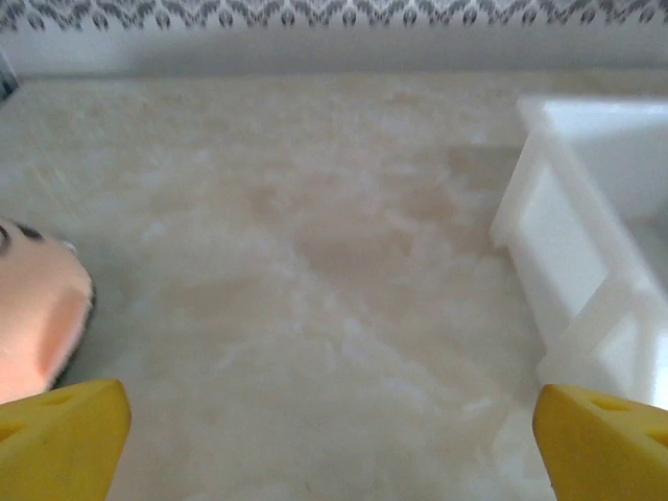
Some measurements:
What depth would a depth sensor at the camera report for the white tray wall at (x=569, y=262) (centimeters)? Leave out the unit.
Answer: 17.6
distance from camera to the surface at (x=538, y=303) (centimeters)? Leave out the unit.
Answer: 20.9
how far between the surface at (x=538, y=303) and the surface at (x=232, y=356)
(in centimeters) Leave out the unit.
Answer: 15.6
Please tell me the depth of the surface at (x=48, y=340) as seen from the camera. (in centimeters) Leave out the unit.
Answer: 14.8
